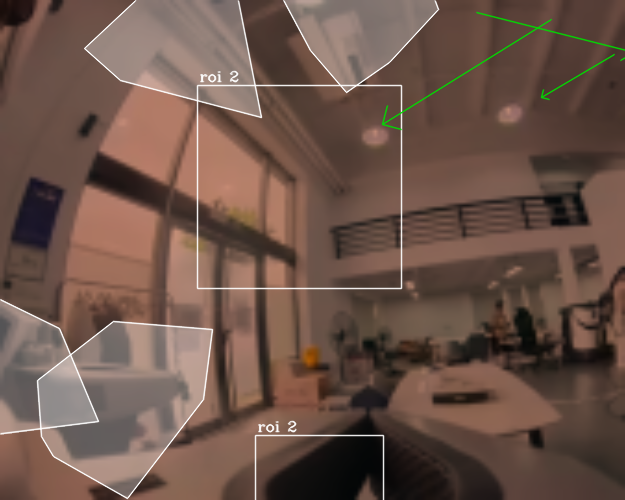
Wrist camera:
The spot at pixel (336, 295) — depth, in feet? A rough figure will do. 17 feet
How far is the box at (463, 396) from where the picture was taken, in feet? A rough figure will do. 2 feet
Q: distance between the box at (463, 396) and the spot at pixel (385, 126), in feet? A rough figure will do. 20 feet
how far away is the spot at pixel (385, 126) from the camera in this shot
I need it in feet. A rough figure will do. 18 feet
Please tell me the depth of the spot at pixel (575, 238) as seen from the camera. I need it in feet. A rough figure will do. 9 feet
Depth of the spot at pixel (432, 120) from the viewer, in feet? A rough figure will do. 16 feet
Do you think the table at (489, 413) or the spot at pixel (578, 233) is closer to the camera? The table at (489, 413)
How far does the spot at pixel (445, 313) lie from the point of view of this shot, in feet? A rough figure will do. 22 feet
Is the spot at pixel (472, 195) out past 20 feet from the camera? No
